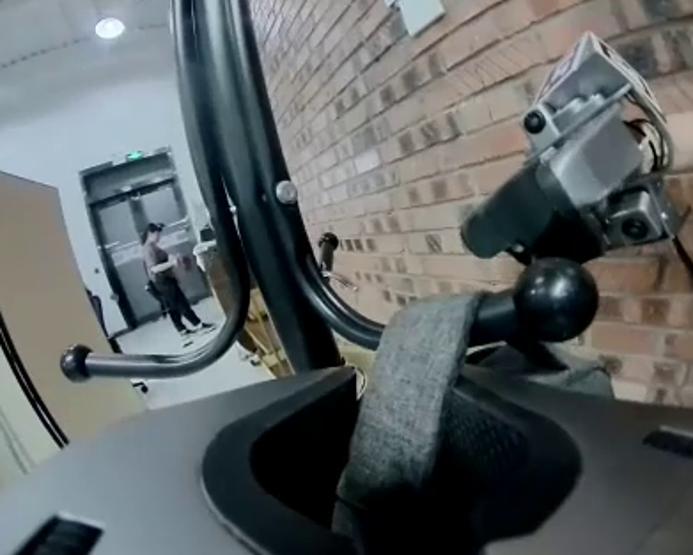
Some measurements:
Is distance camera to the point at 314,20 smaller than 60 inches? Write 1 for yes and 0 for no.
1
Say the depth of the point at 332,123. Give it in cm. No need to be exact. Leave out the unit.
71
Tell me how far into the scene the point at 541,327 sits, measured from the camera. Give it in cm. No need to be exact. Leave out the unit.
6
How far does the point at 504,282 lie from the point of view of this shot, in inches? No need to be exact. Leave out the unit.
19
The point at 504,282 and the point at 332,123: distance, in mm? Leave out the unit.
637
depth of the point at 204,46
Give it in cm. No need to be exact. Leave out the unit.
11
